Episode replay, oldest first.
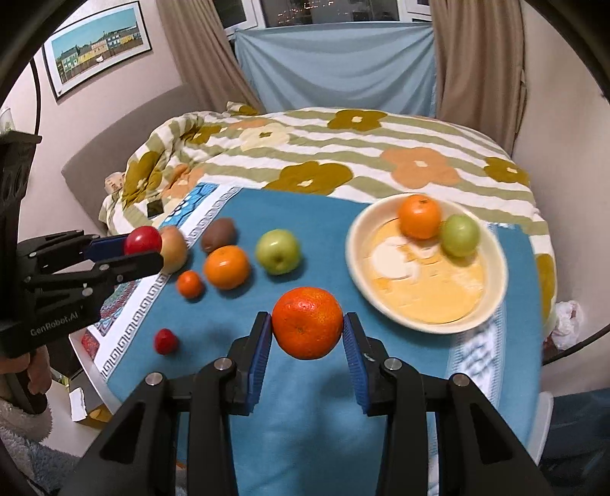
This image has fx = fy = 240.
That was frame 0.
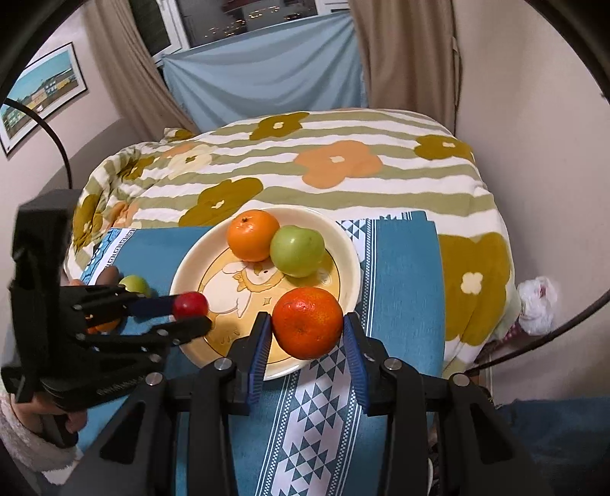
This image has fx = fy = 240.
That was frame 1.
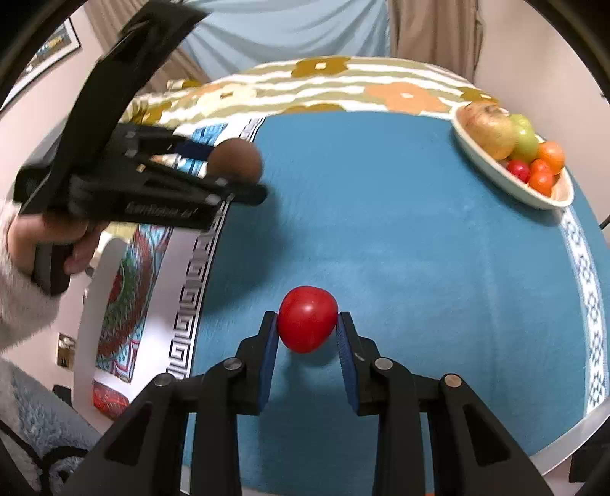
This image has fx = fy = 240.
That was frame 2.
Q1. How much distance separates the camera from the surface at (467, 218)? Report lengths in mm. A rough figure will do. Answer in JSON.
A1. {"value_mm": 175}

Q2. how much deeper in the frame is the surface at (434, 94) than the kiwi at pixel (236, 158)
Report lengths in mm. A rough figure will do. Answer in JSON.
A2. {"value_mm": 447}

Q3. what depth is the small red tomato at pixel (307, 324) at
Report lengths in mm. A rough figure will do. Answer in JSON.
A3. {"value_mm": 111}

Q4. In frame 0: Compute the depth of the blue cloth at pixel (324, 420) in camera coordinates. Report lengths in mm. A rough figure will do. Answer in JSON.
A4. {"value_mm": 183}

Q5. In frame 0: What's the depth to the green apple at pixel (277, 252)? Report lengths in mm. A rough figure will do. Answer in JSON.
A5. {"value_mm": 261}

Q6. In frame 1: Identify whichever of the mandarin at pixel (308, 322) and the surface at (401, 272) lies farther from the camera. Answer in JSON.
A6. {"value": "surface at (401, 272)"}

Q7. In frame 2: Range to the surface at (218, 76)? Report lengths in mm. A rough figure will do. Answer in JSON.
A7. {"value_mm": 1116}

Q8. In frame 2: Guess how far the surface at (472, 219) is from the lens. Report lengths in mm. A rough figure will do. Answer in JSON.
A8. {"value_mm": 173}

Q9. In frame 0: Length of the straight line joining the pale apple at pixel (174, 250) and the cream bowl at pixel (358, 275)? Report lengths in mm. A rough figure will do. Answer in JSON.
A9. {"value_mm": 249}

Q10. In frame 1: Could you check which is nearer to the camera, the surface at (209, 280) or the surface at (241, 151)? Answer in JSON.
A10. {"value": "surface at (209, 280)"}

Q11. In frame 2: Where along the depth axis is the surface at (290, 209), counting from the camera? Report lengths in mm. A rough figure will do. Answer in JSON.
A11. {"value_mm": 208}

